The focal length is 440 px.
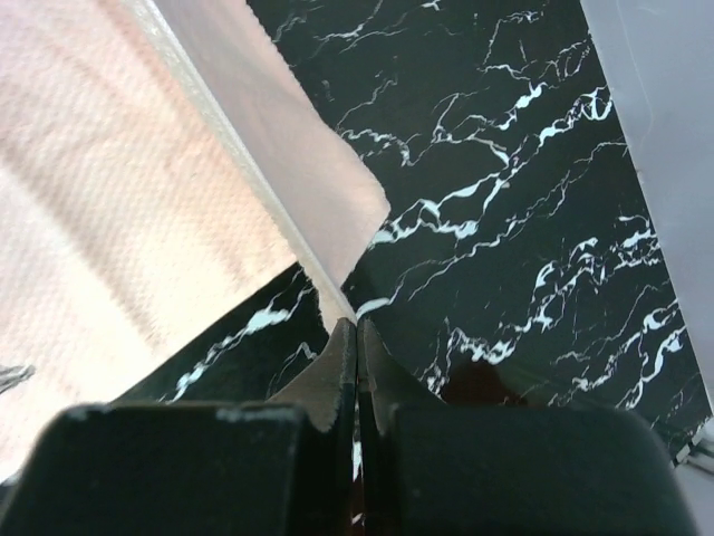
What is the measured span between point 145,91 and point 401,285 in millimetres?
200

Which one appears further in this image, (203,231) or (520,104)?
(520,104)

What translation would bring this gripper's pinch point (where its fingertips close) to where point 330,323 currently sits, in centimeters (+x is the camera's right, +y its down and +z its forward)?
(-1.9, 1.5, 15.0)

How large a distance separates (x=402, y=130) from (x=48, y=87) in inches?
8.14

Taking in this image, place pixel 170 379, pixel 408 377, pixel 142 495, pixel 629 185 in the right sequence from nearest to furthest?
pixel 142 495 → pixel 408 377 → pixel 170 379 → pixel 629 185

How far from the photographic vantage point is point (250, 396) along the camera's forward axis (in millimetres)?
283

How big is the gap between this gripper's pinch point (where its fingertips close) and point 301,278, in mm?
144

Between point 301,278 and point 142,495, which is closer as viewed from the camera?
point 142,495

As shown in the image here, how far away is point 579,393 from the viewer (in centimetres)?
39.9

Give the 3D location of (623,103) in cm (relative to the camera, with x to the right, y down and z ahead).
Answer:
(22.4, -14.5, 37.1)

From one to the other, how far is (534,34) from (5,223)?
375 mm

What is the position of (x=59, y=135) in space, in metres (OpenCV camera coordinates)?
(-0.160, -0.073, 0.229)

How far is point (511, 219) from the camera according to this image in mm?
347

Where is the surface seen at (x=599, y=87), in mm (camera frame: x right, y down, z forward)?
(203, -157, 368)

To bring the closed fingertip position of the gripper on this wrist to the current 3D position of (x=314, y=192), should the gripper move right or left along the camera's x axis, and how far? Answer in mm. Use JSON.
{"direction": "left", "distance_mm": 28}

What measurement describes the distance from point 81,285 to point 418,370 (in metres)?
0.228

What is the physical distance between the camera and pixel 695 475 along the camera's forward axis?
1.681ft

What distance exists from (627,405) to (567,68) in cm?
32.1

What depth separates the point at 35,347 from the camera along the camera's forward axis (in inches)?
9.27

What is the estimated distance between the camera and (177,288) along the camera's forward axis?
10.23 inches

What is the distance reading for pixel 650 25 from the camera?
322 mm

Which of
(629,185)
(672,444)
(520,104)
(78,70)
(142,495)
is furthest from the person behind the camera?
(672,444)

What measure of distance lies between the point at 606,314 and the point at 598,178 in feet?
0.409

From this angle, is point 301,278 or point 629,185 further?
point 629,185

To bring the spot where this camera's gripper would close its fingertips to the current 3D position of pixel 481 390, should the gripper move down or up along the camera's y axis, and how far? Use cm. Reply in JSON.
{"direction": "down", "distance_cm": 7.6}

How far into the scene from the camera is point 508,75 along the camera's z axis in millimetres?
331

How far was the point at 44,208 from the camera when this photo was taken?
0.230m
